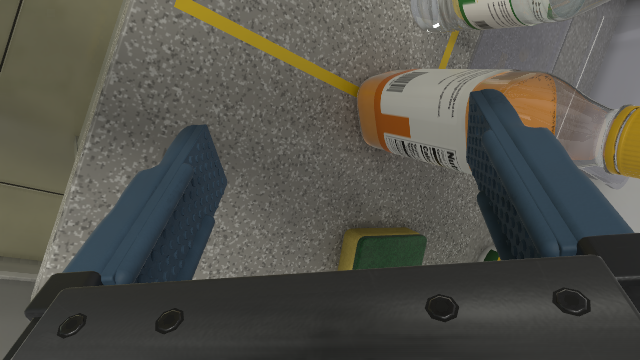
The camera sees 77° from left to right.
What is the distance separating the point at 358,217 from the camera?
43.0cm

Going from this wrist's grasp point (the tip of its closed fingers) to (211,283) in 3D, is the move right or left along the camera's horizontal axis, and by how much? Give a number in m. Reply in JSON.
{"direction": "left", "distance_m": 0.026}

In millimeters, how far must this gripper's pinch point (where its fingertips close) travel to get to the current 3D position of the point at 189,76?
198

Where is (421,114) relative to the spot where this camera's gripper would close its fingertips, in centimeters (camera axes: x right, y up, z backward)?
(7.4, 3.7, -16.5)

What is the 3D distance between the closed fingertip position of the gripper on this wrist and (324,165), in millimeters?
239

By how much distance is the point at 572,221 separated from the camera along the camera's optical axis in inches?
3.19

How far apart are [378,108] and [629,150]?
19.1cm

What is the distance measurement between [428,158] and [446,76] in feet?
0.218

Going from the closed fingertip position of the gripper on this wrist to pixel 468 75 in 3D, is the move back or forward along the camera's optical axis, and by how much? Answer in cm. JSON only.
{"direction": "forward", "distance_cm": 15.1}

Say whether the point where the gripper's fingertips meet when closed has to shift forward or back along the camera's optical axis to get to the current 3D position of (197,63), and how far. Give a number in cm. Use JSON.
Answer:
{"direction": "forward", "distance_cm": 15.5}

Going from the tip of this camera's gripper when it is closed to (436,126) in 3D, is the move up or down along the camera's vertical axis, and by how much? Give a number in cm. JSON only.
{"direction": "up", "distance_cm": 2.6}

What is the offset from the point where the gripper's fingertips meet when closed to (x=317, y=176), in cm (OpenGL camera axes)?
(-0.9, -1.1, -23.7)

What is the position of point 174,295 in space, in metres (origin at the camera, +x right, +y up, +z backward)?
(-0.025, -0.020, -0.070)

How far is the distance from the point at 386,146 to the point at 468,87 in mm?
106

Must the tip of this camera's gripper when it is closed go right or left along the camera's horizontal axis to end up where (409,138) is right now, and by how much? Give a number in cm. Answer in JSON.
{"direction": "right", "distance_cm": 6.9}

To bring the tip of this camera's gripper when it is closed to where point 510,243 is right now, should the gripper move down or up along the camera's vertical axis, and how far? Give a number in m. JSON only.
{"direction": "down", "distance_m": 0.032}

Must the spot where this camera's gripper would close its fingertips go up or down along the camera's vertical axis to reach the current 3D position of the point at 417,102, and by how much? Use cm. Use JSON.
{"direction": "up", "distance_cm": 4.7}

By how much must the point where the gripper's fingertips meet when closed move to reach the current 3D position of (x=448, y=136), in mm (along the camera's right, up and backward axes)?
(90, 18, -149)

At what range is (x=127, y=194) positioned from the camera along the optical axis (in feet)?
0.388

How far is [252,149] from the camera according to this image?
0.348 metres
